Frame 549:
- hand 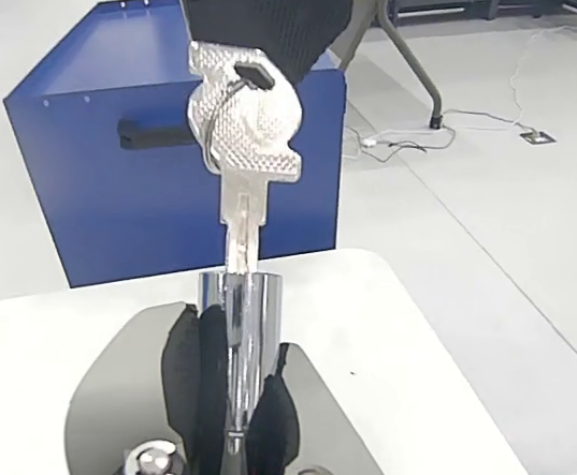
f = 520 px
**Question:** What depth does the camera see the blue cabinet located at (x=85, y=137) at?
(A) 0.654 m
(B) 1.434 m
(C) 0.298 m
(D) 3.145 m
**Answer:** A

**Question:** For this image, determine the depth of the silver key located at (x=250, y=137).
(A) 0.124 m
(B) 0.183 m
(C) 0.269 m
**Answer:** A

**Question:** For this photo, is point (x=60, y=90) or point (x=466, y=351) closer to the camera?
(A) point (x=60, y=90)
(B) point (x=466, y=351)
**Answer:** A

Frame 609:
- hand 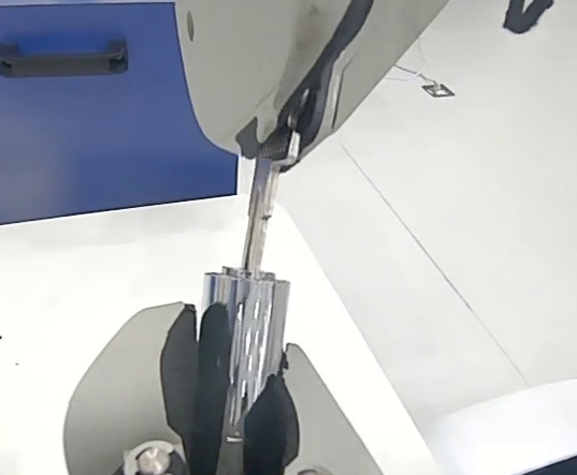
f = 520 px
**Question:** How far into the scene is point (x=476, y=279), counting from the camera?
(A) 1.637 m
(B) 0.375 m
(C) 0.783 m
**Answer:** A

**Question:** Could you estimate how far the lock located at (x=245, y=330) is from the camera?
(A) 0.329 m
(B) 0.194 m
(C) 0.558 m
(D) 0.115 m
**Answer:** D

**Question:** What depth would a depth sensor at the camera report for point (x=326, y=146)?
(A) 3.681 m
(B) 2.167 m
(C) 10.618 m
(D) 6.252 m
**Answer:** B

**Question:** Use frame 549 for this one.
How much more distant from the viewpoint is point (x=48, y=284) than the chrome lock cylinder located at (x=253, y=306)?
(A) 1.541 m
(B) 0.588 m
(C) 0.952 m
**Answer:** A

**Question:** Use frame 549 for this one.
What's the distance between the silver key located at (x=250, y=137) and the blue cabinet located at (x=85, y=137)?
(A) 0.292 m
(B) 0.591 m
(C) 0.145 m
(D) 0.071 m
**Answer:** B

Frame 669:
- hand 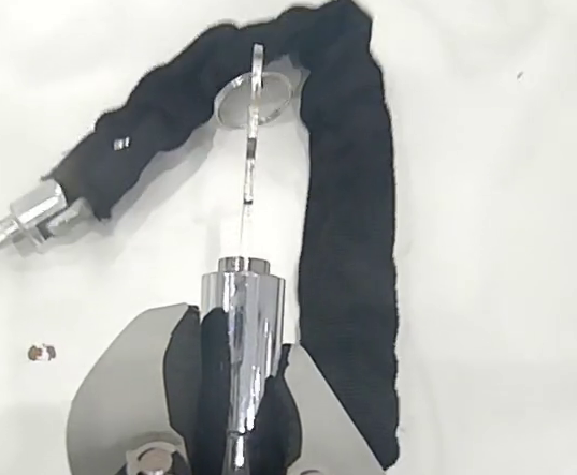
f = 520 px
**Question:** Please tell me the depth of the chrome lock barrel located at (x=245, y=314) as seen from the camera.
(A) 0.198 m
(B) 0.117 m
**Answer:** B

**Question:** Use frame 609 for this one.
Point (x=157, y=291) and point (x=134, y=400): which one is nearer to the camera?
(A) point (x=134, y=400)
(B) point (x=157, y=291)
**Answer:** A

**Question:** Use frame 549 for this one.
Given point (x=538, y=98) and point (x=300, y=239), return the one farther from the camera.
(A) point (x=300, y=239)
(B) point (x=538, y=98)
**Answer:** B

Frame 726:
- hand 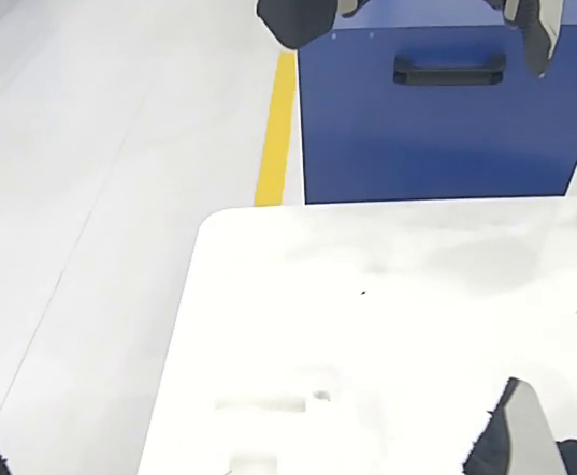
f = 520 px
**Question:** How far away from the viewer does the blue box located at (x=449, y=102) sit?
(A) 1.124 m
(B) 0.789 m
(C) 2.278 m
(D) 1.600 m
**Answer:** B

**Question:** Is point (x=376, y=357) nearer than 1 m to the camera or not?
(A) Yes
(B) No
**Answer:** A

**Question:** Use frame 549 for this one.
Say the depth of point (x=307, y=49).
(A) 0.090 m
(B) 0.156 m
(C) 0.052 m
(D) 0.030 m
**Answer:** B

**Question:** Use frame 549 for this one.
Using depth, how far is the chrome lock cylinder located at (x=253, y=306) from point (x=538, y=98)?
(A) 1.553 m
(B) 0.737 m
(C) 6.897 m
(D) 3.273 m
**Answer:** D

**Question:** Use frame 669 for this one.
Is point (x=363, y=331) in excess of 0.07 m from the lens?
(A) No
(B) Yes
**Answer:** B

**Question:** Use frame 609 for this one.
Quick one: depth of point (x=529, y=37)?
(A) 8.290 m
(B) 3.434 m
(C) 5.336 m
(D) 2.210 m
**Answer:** B

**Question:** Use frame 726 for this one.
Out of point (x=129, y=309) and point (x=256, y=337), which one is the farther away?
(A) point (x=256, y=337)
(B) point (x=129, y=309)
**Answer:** B

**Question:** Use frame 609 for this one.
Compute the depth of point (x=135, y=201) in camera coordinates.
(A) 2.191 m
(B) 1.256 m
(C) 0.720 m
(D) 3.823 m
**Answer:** C

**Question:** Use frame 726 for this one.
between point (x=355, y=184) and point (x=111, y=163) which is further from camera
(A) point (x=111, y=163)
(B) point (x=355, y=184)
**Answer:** A

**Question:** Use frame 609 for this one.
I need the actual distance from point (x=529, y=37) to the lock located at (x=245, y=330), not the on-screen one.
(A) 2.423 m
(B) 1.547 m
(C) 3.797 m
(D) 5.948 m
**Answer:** C

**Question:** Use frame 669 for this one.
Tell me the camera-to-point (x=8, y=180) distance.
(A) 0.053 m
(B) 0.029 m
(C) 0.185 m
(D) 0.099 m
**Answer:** C

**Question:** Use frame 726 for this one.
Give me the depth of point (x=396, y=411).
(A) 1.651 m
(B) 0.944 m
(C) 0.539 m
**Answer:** C

